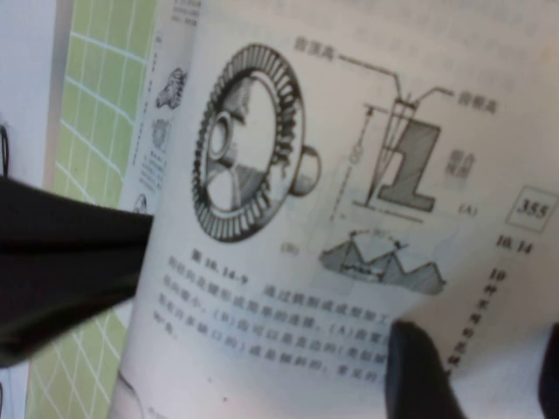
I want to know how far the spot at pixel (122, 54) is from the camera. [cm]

34.2

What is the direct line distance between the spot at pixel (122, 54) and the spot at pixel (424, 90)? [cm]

28.4

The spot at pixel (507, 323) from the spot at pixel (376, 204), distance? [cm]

3.8

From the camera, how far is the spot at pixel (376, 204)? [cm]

10.6

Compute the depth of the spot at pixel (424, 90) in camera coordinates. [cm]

10.2

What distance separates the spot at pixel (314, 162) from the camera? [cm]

10.4

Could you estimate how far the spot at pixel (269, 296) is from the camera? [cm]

11.0

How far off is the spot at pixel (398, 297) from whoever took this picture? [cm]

11.1

